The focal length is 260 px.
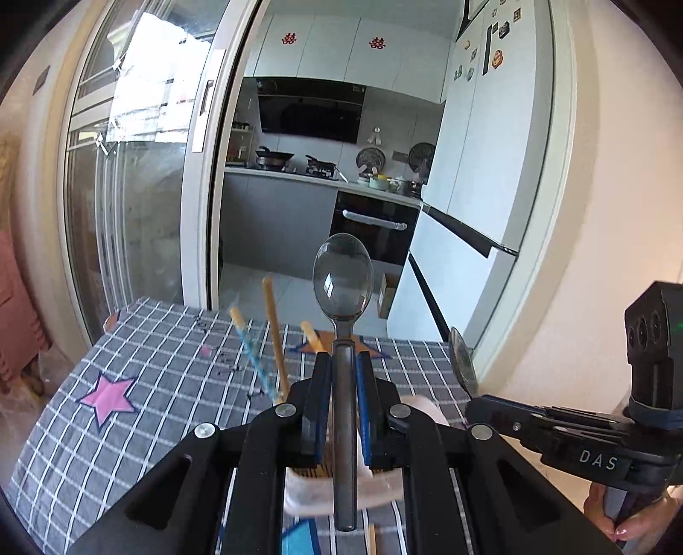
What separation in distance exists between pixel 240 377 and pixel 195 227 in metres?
0.306

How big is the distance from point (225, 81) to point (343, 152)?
1925 millimetres

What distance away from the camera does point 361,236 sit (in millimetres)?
1879

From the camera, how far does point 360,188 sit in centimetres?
173.6

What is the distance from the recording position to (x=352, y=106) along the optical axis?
1696 mm

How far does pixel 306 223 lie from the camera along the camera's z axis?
6.090 feet

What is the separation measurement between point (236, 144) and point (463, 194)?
6.874ft

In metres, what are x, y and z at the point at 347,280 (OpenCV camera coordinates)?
(0.002, -0.006, 0.131)

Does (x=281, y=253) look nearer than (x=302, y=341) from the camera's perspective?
No

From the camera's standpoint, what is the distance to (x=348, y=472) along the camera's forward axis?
0.248 feet

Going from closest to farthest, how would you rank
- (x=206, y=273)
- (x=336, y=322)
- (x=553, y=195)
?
1. (x=336, y=322)
2. (x=553, y=195)
3. (x=206, y=273)

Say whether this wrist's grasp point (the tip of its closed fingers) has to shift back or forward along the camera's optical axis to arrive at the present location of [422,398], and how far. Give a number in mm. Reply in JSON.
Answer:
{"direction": "forward", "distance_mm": 121}

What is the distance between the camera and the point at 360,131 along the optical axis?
1961mm

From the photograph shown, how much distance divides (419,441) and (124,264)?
79.7 cm

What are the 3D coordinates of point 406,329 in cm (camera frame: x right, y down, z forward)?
(27.8, 16.9, 115.5)

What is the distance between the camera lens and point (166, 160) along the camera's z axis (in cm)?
41.0

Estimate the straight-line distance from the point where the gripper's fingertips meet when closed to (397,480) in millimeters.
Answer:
159

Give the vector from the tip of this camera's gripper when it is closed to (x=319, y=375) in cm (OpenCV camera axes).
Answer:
(-0.9, -0.2, -3.1)

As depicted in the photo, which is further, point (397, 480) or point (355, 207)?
point (355, 207)

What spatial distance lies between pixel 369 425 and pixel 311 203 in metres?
1.863

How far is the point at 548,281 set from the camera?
38.1 cm

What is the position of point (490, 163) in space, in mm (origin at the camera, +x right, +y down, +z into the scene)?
(399, -351, 578)

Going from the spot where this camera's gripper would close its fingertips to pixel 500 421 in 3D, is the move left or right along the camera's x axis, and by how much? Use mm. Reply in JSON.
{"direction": "right", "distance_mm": 91}

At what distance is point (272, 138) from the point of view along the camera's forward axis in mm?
2017

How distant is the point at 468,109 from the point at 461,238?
21.45 inches

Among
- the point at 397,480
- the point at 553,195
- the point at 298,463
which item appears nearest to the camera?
the point at 298,463

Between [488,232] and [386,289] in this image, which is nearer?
[488,232]
